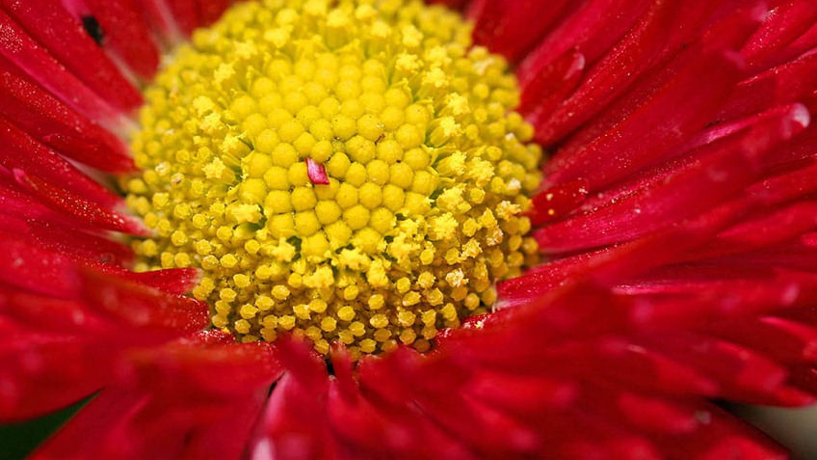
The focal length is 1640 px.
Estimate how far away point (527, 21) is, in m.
0.057
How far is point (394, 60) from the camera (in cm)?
5.6
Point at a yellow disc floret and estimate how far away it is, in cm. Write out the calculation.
Pixel: (337, 168)
Opposite edges: (133, 141), (530, 195)
Size in the image = √((530 − 133)² + (195 − 141)²) = 401 px
Actual size ≈ 1.3 cm
Depth = focal length × actual size ÷ size in the image = 1640 × 1.3 ÷ 401 = 5.3 cm
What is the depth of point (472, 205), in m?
0.053
